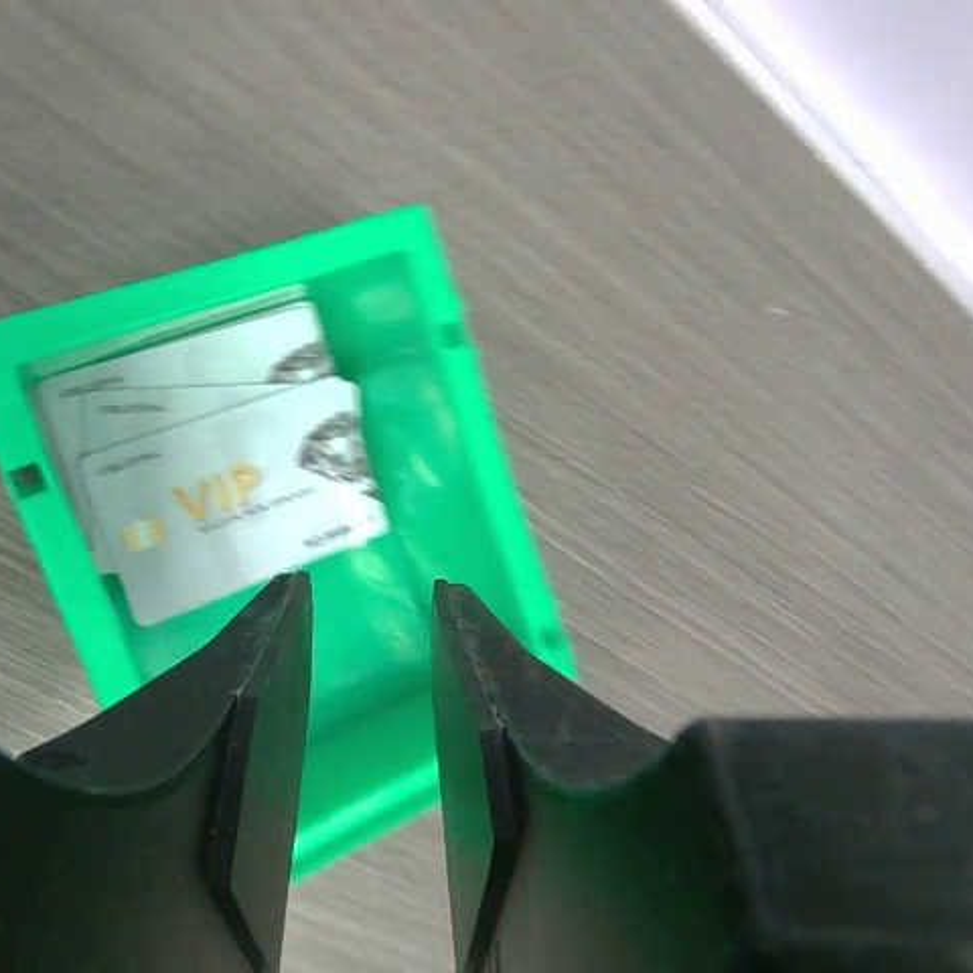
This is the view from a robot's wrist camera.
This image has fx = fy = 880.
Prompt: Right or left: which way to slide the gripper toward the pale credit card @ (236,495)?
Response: Left.

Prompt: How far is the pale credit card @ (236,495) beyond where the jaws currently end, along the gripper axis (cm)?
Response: 9.4 cm.

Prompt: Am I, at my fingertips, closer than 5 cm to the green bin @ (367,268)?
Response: No.

